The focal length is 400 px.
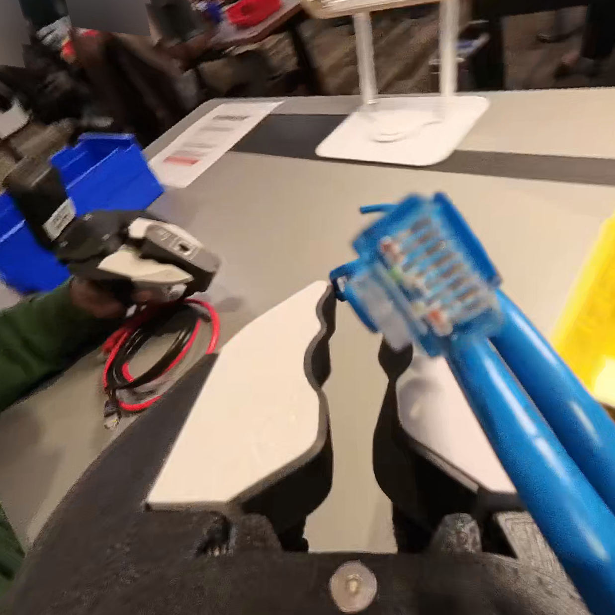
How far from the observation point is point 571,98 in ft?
1.553

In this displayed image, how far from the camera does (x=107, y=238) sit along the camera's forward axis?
1.505ft

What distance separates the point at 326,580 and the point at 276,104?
3.043 feet

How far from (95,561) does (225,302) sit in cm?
44.7

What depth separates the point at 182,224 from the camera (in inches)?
26.74

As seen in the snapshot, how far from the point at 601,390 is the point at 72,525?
1.012ft

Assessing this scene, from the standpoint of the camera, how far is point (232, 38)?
237.1 cm

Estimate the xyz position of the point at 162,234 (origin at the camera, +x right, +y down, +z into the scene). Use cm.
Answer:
(-14.2, -7.4, 43.3)

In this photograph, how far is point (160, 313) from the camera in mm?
528

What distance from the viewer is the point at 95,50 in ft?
7.126

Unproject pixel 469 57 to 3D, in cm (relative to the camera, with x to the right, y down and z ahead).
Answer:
(75.3, -114.8, 175.7)

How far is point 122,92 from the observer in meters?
2.310

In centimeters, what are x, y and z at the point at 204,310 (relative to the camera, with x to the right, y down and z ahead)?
(-11.8, 0.4, 50.7)

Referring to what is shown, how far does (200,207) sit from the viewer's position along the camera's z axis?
0.687m

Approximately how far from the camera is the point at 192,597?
0.168ft

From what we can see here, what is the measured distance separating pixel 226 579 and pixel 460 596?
2.9 centimetres

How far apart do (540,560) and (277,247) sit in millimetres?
494
